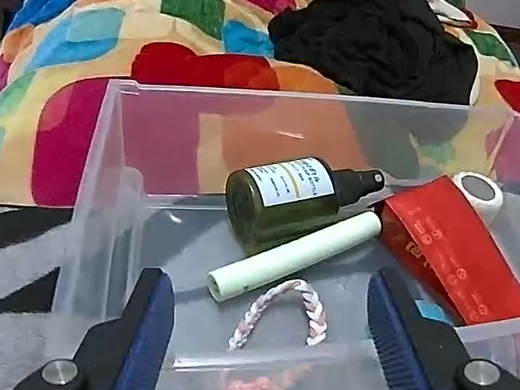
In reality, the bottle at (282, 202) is 1.6 in wide.
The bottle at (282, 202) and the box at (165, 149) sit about 3.0 in from each other.
